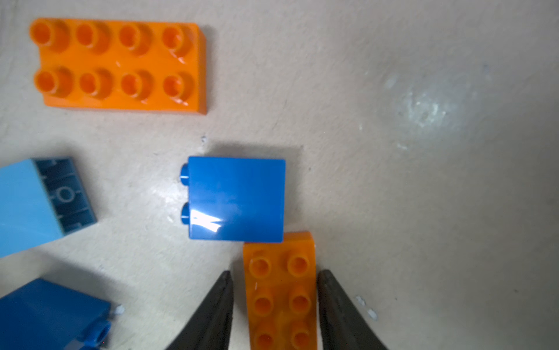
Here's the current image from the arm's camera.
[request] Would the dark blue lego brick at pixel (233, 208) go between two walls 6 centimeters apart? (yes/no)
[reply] Yes.
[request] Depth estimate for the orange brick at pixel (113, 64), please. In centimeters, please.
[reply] 7.6
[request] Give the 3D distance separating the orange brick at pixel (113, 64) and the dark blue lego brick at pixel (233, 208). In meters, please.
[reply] 0.070
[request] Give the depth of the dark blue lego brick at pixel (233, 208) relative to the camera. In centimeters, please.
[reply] 7.9
